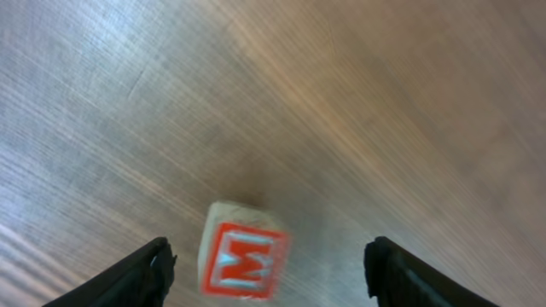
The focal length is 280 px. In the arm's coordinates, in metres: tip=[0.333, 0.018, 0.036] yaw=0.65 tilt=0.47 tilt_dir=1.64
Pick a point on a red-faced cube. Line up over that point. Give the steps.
Red-faced cube: pixel (247, 258)
Where the gripper would land: (258, 231)
Gap right in the picture ≈ -0.005 m
Gap up in the picture ≈ -0.011 m
Picture right, in the arm's axes = (cos(yaw), sin(yaw)) = (cos(0.65), sin(0.65)) = (0.796, 0.605)
Picture up, in the arm's axes = (-sin(yaw), cos(yaw)) = (-0.605, 0.796)
Move = gap right × picture right + gap up × picture up = -0.005 × (0.796, 0.605) + (-0.011) × (-0.605, 0.796) = (0.003, -0.012) m
Target = tip + move = (0.333, 0.018) + (0.003, -0.012) = (0.336, 0.006) m
Length of the move = √(0.003² + (-0.012)²) = 0.012 m
Lined up already (within 0.02 m)? 0.012 < 0.02, so yes
